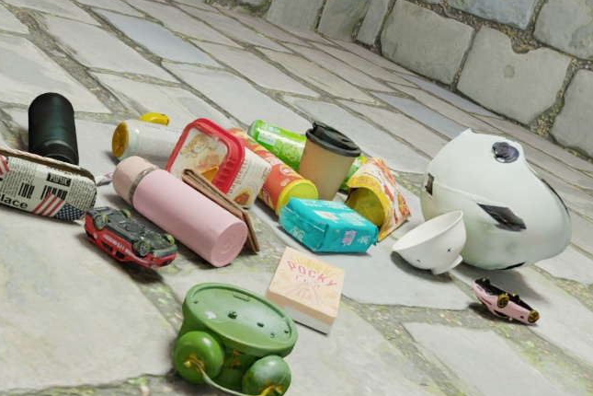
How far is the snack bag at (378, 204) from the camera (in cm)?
142.2
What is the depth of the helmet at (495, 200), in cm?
136.2
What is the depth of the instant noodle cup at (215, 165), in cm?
123.9
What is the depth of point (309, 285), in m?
1.024
